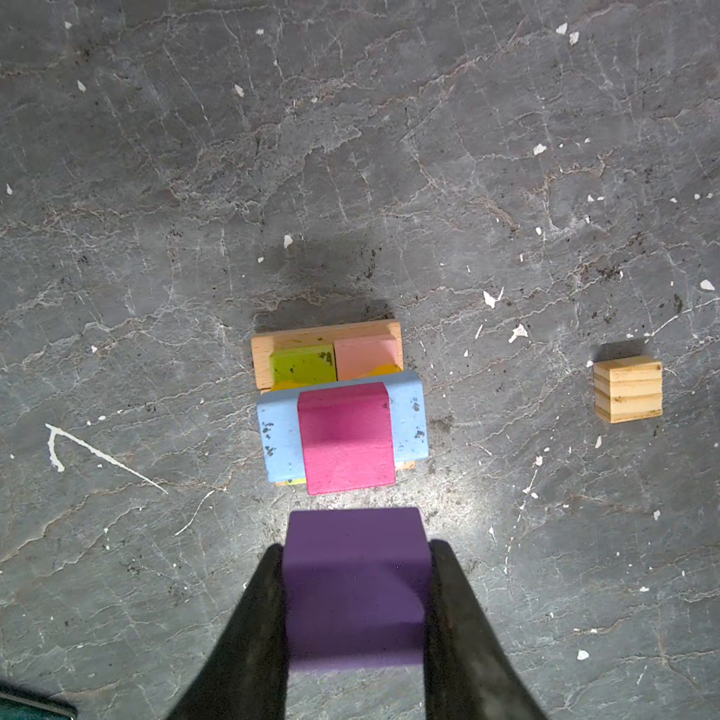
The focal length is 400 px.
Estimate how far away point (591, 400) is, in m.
0.233
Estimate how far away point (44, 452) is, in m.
0.213
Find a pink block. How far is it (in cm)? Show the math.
Pixel: (345, 418)
Endpoints: (340, 387), (353, 488)
Size in pixels = sqrt((353 - 340)**2 + (488 - 387)**2) = 102 px
Physical size ~ 3.1 cm
Distance = focal length * physical size / size in pixels = 400 * 3.1 / 102 = 12.2 cm
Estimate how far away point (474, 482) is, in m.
0.235
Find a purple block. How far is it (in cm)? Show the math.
Pixel: (357, 556)
Endpoints: (285, 591), (428, 586)
Size in pixels = sqrt((428 - 285)**2 + (591 - 586)**2) = 143 px
Physical size ~ 2.8 cm
Distance = focal length * physical size / size in pixels = 400 * 2.8 / 143 = 7.8 cm
